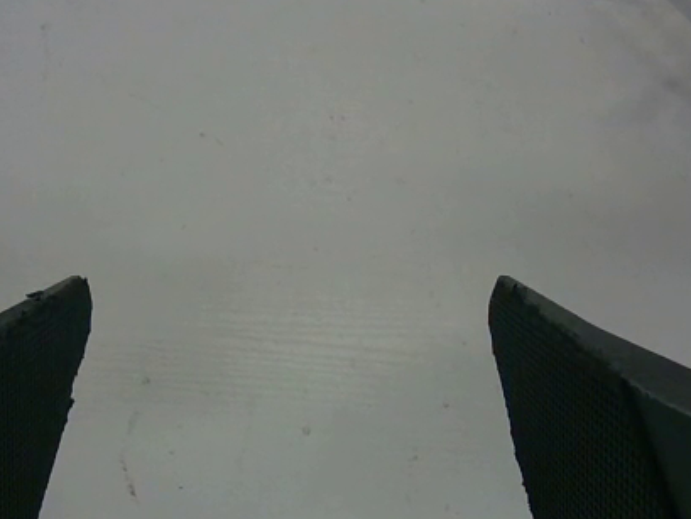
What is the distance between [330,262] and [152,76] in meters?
0.164

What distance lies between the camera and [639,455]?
84 mm

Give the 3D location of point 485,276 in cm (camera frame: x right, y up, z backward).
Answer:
(9.0, -1.0, -42.9)

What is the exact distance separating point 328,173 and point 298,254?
5.9 cm

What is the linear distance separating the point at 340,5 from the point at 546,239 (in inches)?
8.60

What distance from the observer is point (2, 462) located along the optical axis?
10.9 cm

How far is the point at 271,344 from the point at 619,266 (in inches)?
9.67

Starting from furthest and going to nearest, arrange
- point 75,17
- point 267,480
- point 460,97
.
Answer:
1. point 460,97
2. point 75,17
3. point 267,480

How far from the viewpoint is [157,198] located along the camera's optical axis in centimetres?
38.9

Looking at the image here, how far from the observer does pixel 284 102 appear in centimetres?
42.9

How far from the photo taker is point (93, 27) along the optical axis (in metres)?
0.409

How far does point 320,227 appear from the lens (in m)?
0.410

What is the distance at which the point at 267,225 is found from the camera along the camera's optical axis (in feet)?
1.317

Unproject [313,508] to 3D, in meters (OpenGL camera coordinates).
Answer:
(-0.018, -0.133, -0.363)

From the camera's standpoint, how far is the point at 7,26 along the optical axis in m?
0.395

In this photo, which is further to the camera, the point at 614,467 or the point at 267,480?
the point at 267,480

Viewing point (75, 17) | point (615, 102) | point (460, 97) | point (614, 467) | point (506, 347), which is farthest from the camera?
point (615, 102)

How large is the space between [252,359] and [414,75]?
0.750ft

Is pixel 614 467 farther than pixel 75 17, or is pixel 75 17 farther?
pixel 75 17

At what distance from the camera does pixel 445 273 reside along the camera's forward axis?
42.3 centimetres

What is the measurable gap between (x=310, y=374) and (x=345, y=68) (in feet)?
0.685

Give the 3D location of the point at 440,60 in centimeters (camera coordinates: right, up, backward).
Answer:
(6.8, 14.4, -47.0)
